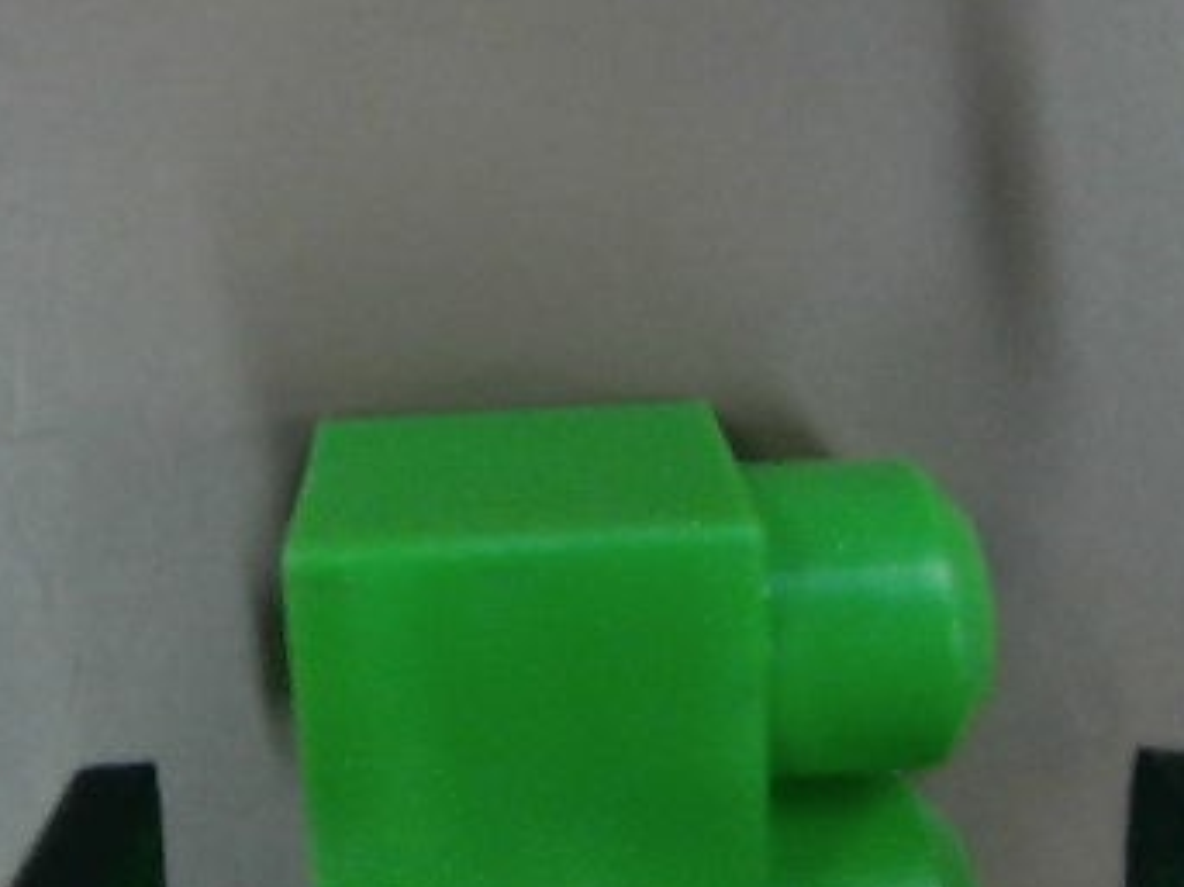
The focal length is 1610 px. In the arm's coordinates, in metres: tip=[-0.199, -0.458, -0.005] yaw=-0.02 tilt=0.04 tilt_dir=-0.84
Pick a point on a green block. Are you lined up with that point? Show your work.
Green block: at (581, 740)
Spot straight below the gripper: (636, 795)
Error right in the image: about -0.006 m
Error up in the image: about 0.021 m
Image right, in the arm's axes = (cos(yaw), sin(yaw)) = (cos(-0.02), sin(-0.02)) = (1.000, -0.020)
Image up, in the arm's axes = (-sin(yaw), cos(yaw)) = (0.020, 1.000)
Move = error right * image right + error up * image up = -0.006 * (1.000, -0.020) + 0.021 * (0.020, 1.000) = (-0.006, 0.021) m
New position = tip + move = (-0.199, -0.458) + (-0.006, 0.021) = (-0.205, -0.437) m
Distance to move = sqrt((-0.006)^2 + 0.021^2) = 0.022 m
Lined up (within 0.02 m)? 0.022 >= 0.02, so no
